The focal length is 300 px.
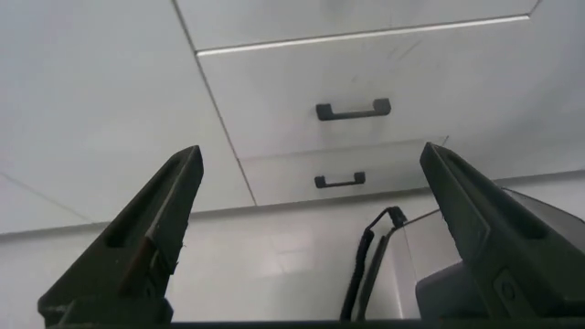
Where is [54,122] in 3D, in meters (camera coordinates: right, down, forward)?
(-0.330, -0.065, 0.406)

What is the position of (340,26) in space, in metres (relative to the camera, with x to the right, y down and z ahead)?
(0.054, -0.159, 0.332)

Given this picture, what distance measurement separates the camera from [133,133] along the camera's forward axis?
44.4cm

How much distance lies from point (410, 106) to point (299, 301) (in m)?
0.537

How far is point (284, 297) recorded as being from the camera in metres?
0.748

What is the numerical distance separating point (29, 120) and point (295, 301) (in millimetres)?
639

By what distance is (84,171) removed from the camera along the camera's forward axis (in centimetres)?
51.5

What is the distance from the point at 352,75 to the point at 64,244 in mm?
936

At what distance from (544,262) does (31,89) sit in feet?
1.598

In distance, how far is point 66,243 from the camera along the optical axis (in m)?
0.851

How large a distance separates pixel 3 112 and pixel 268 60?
0.354 metres

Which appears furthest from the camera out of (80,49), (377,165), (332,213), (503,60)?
(332,213)

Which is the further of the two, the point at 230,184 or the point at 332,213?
the point at 332,213

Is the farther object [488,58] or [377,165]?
[377,165]

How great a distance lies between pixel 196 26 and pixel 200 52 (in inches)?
1.34

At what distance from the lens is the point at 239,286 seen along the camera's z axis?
78.0cm

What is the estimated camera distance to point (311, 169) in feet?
1.930

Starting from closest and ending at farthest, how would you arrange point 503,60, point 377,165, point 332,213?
point 503,60 < point 377,165 < point 332,213

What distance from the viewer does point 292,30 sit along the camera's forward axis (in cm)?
32.8

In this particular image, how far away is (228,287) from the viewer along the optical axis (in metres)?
0.784

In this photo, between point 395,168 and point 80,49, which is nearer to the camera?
point 80,49

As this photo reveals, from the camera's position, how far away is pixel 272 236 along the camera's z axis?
817 mm

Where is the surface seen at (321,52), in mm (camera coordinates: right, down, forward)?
(35, -140, 358)
